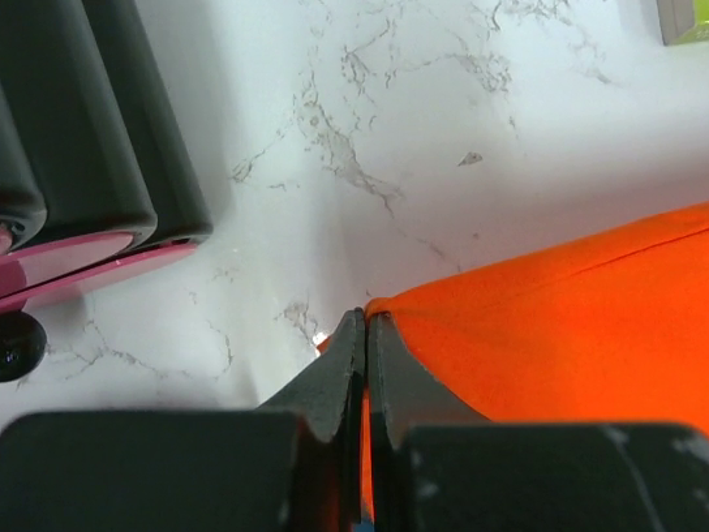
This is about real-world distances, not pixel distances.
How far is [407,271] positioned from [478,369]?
0.059 meters

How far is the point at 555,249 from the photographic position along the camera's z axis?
24.1cm

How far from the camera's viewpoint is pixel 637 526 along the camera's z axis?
0.097 feet

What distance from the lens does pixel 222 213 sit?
250 millimetres

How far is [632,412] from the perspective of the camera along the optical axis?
9.43 inches

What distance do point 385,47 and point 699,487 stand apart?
0.808 ft

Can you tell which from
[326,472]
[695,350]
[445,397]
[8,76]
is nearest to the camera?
[326,472]

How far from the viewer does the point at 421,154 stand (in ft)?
0.807

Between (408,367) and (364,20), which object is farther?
(364,20)

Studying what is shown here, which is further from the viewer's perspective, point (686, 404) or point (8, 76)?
point (686, 404)

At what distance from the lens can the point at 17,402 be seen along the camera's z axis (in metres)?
0.255

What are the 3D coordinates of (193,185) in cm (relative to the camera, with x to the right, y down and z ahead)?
(-6.8, -3.4, 21.7)

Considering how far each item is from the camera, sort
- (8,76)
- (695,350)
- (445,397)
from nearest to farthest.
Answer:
(445,397), (8,76), (695,350)

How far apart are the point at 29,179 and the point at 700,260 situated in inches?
10.43

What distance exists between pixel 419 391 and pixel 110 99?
134 mm

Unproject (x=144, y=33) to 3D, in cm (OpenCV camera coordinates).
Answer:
(-9.1, -10.0, 22.0)

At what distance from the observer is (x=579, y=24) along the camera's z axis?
242 mm

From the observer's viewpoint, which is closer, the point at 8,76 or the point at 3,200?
the point at 3,200

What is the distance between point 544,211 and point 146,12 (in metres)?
0.217

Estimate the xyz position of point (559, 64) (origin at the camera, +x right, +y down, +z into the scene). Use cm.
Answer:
(10.0, -9.8, 24.3)

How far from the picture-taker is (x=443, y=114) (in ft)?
0.805

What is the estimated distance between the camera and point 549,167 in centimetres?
24.4

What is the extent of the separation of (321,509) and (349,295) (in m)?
0.196
